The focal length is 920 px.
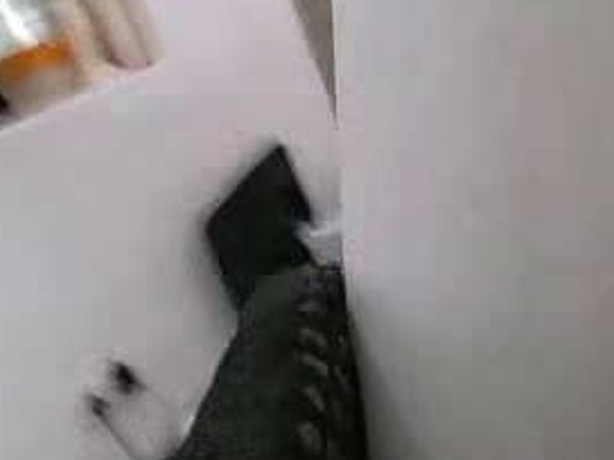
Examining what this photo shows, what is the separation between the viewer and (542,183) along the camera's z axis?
0.07 metres

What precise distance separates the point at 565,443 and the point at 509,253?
0.02 metres

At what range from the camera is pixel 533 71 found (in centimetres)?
7.3

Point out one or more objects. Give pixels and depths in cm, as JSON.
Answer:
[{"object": "leg", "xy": [504, 301], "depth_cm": 7.3}]

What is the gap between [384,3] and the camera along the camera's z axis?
79 mm

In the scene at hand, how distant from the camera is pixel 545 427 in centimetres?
7.2

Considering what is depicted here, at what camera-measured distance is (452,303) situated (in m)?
0.07

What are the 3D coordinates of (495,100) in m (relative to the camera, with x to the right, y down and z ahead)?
(0.016, -0.011, 0.074)

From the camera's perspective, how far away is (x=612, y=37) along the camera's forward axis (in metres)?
0.07

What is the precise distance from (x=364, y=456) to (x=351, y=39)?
38 millimetres

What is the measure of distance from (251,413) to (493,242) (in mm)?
24

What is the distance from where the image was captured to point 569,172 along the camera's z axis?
0.240 feet

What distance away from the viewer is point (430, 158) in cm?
7.6

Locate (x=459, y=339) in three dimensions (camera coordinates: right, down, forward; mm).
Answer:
(13, 9, 74)
